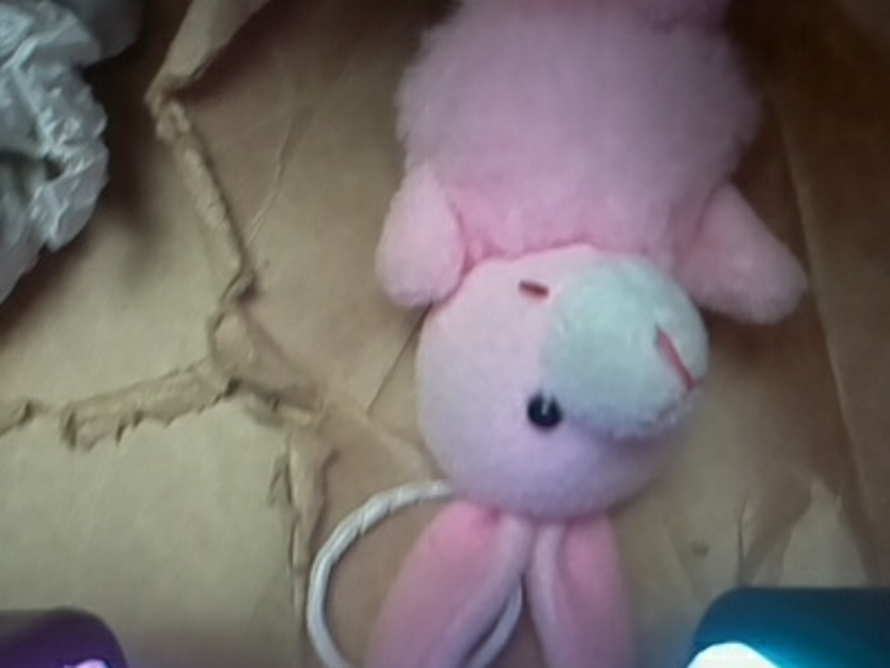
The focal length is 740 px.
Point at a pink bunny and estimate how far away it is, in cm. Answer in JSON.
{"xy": [578, 114], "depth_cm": 8.9}
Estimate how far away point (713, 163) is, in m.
0.090
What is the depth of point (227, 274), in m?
0.104
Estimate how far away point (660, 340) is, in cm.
8.1
